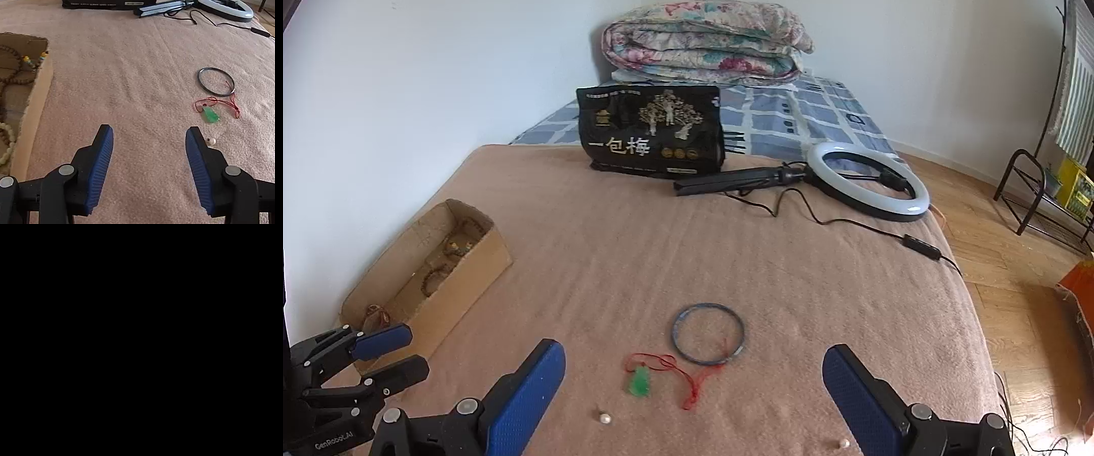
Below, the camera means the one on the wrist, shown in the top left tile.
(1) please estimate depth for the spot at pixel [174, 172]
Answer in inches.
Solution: 8.9 inches.
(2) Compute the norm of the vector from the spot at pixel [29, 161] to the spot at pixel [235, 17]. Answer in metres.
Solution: 0.625 metres.
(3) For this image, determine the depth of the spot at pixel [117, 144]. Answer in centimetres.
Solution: 23.9 centimetres.
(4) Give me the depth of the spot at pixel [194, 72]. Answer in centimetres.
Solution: 34.3 centimetres.
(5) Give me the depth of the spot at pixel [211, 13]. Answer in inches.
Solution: 20.9 inches.
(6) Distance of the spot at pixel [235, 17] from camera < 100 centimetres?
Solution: Yes.
